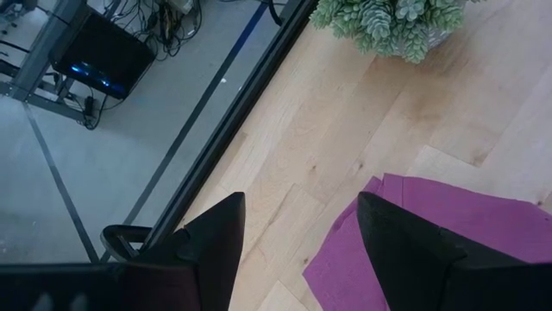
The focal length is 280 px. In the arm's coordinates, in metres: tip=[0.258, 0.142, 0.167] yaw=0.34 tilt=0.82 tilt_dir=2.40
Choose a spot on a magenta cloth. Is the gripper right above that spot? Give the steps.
Magenta cloth: at (506, 224)
Where the gripper would land: (378, 238)
Gap right in the picture ≈ 0.091 m
Gap up in the picture ≈ 0.003 m
Picture right, in the arm's axes = (cos(yaw), sin(yaw)) = (cos(0.34), sin(0.34)) = (0.943, 0.333)
Picture up, in the arm's axes = (-sin(yaw), cos(yaw)) = (-0.333, 0.943)
Move = gap right × picture right + gap up × picture up = 0.091 × (0.943, 0.333) + 0.003 × (-0.333, 0.943) = (0.085, 0.033) m
Target = tip + move = (0.258, 0.142) + (0.085, 0.033) = (0.343, 0.175) m
Distance to move = √(0.085² + 0.033²) = 0.091 m
Lined up (within 0.02 m)? 0.091 ≥ 0.02, so no
